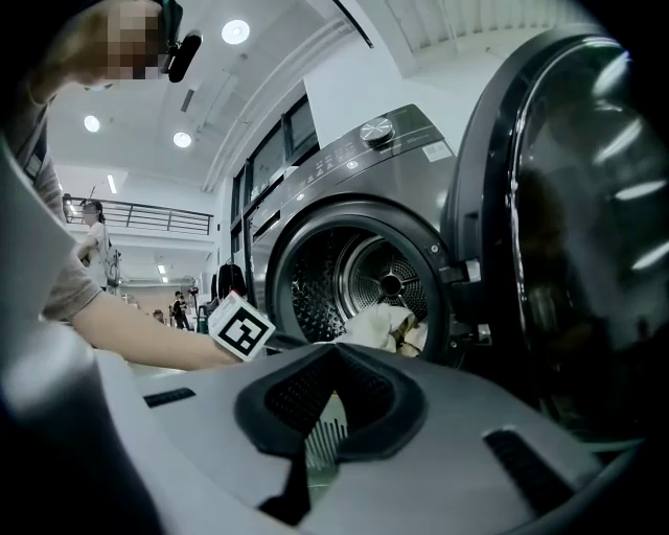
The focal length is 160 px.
Compute the depth of the surface at x=376, y=214 in camera coordinates.
[a] 4.3 in
[b] 15.9 in
[c] 6.7 in
[d] 10.3 in

d

Compute the depth of the surface at x=193, y=270 in camera coordinates.
[a] 83.8 in
[b] 45.0 in
[c] 24.2 in
[d] 155.8 in

d

Compute the depth of the surface at x=324, y=126 in camera coordinates.
[a] 103.0 in
[b] 59.6 in

b

Compute the depth of the surface at x=434, y=294 in camera coordinates.
[a] 13.4 in
[b] 4.9 in
[c] 22.0 in
[d] 8.1 in

d

